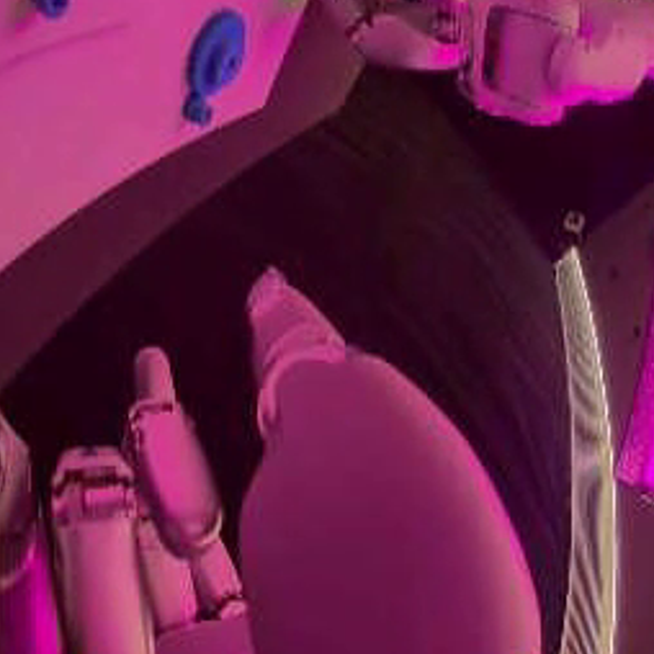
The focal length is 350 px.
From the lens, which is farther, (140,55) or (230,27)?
(230,27)

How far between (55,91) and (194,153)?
21.4 centimetres

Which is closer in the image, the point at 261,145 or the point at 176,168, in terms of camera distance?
the point at 176,168

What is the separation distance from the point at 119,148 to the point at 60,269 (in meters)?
0.096

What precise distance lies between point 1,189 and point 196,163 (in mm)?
251

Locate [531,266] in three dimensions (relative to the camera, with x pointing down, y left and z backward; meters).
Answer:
(-0.367, -1.373, -2.175)

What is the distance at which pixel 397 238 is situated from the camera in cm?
143.5

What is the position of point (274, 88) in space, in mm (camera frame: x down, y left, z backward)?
(-253, 58, -425)

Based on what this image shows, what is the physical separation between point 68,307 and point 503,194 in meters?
2.723

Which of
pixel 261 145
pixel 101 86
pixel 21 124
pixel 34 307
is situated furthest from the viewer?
pixel 261 145

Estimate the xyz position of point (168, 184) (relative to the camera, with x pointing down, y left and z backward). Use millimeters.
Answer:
(-128, 161, -337)

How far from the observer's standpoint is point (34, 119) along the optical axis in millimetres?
134

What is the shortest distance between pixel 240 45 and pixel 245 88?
0.327ft

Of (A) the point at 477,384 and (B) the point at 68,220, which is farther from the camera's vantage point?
(A) the point at 477,384

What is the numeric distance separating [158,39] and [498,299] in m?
1.798

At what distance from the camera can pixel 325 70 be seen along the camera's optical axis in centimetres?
55.4

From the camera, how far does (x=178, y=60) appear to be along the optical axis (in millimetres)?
224

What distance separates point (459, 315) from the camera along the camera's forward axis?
1446 mm

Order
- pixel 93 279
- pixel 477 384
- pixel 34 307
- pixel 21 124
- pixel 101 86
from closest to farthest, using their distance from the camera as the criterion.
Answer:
pixel 21 124 → pixel 101 86 → pixel 34 307 → pixel 93 279 → pixel 477 384

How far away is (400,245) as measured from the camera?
4.655ft

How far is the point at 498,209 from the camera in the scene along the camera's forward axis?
2221mm

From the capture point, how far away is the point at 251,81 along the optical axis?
0.352 metres

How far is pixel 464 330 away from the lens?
142.2 cm
